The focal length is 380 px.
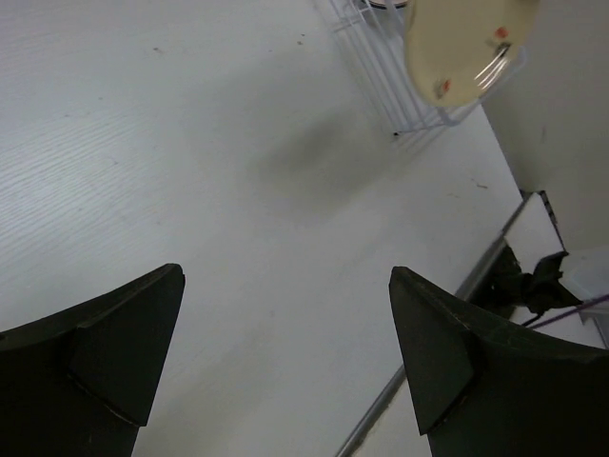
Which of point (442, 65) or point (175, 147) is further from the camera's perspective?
point (175, 147)

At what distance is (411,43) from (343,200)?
0.905 feet

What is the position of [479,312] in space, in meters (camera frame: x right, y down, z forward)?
(0.046, 0.020, 0.094)

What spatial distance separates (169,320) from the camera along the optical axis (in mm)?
139

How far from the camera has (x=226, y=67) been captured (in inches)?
18.13

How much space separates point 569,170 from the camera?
2.598 feet

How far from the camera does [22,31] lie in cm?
34.7

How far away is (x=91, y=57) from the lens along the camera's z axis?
0.377 m

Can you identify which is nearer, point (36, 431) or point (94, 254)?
point (36, 431)

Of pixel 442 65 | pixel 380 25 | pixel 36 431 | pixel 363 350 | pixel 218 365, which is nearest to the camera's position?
pixel 36 431

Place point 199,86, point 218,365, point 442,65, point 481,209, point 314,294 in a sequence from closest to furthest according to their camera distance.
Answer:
point 442,65, point 218,365, point 199,86, point 314,294, point 481,209

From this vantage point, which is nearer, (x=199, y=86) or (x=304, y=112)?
(x=199, y=86)

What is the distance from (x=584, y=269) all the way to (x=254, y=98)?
0.539 meters

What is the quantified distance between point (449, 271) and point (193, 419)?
0.476 m

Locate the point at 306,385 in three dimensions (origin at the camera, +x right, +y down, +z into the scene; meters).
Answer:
(0.012, 0.192, 0.468)

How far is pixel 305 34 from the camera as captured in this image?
1.763 feet

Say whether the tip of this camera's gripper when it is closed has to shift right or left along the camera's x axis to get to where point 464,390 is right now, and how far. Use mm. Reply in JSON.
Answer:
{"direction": "right", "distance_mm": 42}

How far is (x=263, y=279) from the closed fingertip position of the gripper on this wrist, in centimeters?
30.7

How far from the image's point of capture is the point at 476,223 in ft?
2.347

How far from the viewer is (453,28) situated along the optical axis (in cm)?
30.0

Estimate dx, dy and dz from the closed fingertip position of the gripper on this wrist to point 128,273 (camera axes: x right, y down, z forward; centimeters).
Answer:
(-16.3, 2.5, 22.2)

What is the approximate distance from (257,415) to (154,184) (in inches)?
11.18

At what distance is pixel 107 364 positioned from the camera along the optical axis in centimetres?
9.4

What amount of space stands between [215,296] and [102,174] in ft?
0.563

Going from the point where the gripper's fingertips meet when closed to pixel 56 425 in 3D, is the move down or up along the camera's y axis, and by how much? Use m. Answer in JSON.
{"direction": "down", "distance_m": 0.023}

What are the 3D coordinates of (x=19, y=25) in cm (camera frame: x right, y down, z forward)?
(-26.0, -19.3, 34.6)

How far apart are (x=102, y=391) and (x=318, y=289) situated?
411 millimetres
